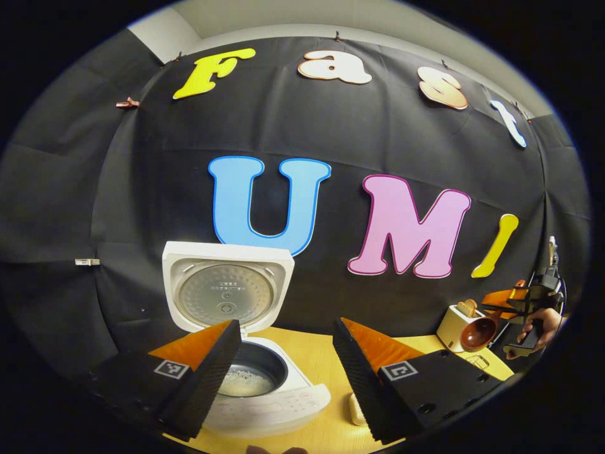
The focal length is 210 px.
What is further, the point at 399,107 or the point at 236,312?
the point at 399,107

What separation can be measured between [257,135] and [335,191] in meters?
0.281

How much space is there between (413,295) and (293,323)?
1.404 ft

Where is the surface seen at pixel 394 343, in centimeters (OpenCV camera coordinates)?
(5.7, 7.9, 9.3)

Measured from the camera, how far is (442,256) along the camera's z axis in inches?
19.89

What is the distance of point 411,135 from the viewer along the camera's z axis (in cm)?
46.3

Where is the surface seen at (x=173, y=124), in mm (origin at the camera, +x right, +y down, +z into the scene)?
(-433, -407, 502)

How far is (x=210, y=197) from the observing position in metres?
0.534

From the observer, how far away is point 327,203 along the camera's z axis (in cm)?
52.0

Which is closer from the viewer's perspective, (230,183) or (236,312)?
(236,312)

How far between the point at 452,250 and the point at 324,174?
47.0cm

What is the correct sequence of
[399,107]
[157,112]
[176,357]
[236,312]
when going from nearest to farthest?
[176,357]
[236,312]
[399,107]
[157,112]

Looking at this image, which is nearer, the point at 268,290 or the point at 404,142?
the point at 268,290

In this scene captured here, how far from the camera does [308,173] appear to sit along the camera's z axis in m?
0.505

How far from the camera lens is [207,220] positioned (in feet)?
1.803

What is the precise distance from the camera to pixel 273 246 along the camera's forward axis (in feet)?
1.798

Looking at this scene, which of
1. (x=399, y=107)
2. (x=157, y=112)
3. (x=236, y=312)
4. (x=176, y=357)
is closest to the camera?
(x=176, y=357)

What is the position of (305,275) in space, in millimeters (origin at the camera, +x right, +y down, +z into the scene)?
(11, 159, 570)

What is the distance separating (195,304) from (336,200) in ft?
1.429

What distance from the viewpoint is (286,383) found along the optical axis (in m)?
0.267

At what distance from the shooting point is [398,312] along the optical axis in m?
0.586

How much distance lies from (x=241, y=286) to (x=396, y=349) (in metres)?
0.330

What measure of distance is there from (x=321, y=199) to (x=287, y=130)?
0.239 metres
